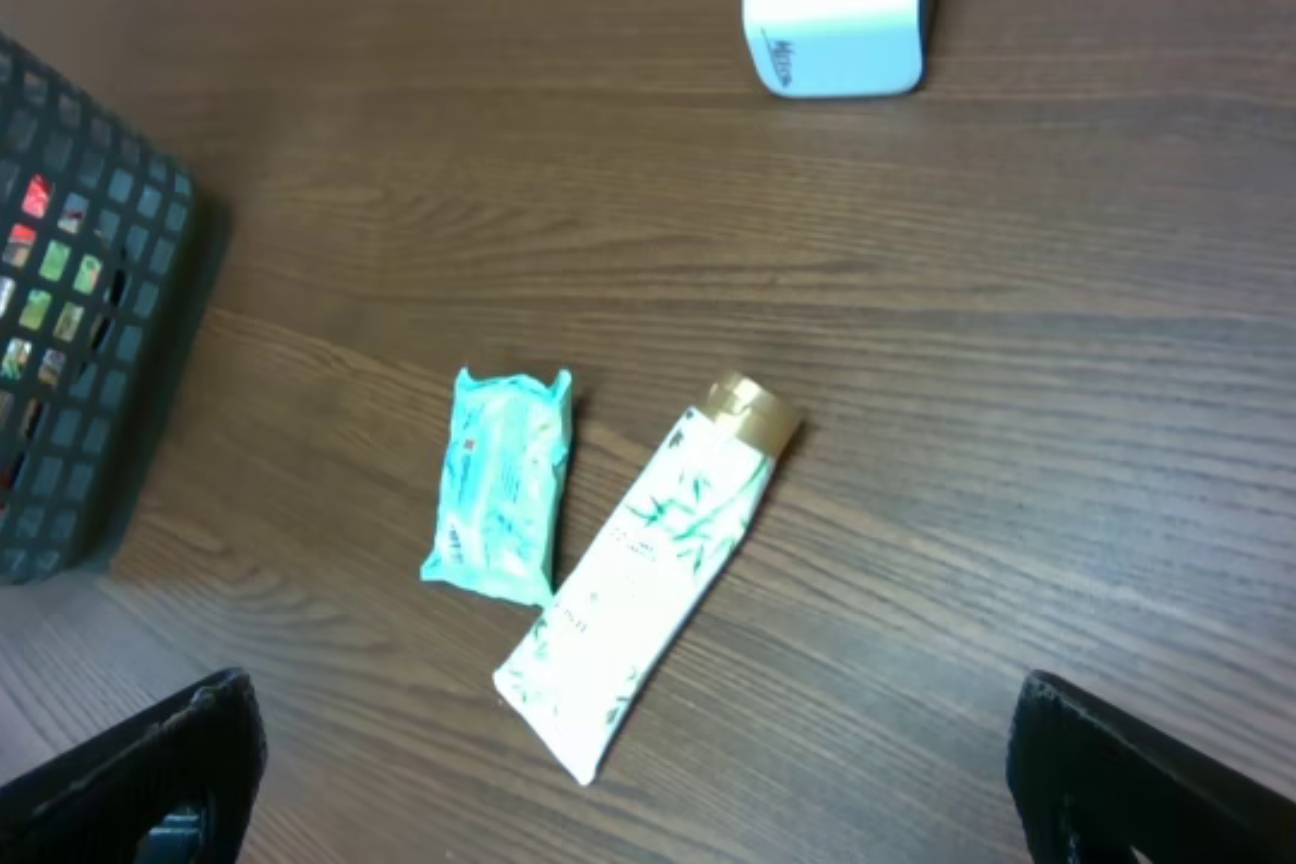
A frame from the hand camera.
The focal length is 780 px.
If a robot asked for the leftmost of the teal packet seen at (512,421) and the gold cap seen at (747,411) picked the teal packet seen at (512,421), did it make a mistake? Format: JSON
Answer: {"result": "no"}
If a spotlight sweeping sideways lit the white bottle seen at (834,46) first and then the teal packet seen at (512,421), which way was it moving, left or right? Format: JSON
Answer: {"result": "left"}
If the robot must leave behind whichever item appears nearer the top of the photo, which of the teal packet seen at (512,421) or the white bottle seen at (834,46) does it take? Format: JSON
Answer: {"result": "the teal packet"}
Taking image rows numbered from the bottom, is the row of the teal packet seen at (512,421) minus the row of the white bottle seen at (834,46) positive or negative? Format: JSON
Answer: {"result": "negative"}
